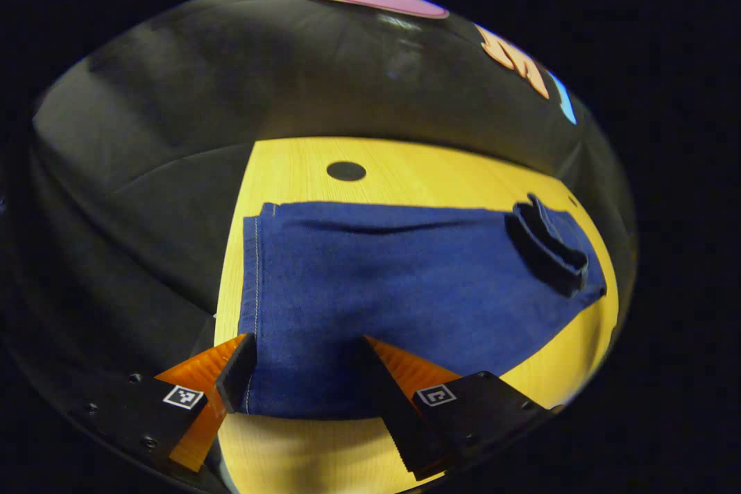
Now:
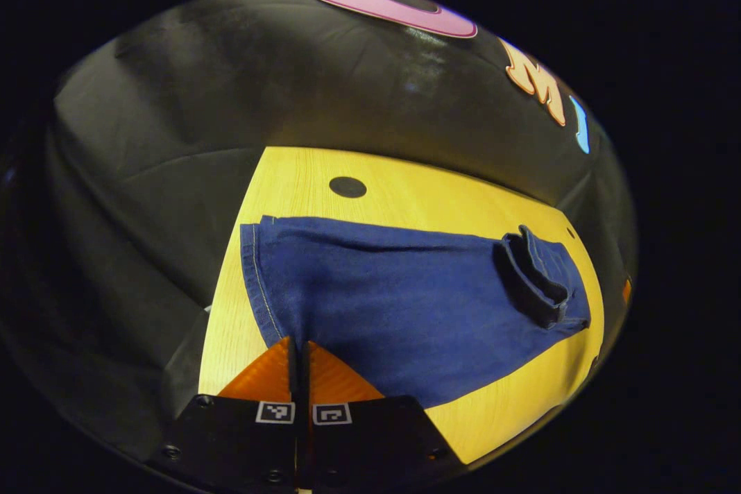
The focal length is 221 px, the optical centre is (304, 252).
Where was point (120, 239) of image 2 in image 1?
[118, 253]
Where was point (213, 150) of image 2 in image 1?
[201, 151]
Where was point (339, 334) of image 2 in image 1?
[363, 324]
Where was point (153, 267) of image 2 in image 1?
[156, 278]
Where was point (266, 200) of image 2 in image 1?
[263, 193]
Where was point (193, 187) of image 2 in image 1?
[186, 191]
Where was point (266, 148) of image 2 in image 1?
[256, 143]
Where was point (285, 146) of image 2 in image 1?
[275, 139]
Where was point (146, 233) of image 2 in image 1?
[144, 244]
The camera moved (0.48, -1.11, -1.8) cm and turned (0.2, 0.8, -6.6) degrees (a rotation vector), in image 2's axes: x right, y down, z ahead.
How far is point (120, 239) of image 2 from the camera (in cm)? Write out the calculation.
Match in image 1: (118, 253)
Lens distortion: too large to triangulate
Depth ≈ 39.1 cm
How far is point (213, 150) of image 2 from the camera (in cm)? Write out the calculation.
Match in image 1: (201, 151)
Lens distortion: too large to triangulate
Depth ≈ 34.9 cm
